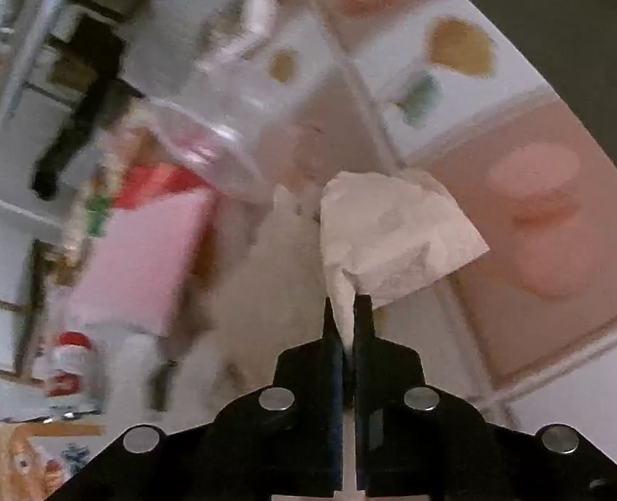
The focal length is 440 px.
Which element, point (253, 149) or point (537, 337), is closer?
point (537, 337)

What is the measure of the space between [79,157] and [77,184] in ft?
0.430

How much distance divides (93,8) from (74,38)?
21.9cm

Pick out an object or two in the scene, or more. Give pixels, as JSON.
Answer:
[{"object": "crumpled tissue", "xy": [392, 229]}]

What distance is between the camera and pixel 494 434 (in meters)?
0.069

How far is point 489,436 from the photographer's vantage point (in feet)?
0.212

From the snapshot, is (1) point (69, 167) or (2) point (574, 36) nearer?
(2) point (574, 36)

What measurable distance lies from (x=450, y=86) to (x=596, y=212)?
0.283 feet

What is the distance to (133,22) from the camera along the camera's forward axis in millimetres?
1324

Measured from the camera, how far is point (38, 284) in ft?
3.956

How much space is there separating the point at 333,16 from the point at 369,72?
0.238 ft

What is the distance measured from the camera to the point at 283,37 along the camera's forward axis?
0.955 feet

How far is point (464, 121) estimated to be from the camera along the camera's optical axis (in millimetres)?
165

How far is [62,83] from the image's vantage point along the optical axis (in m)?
1.643

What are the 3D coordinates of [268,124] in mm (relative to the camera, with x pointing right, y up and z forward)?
(-25, 77, 264)

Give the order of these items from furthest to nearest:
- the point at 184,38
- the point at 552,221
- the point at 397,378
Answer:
the point at 184,38 → the point at 552,221 → the point at 397,378

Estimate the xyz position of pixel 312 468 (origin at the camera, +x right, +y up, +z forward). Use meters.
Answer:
(0.000, -0.037, 0.068)

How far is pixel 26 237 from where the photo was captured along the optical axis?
1.692m
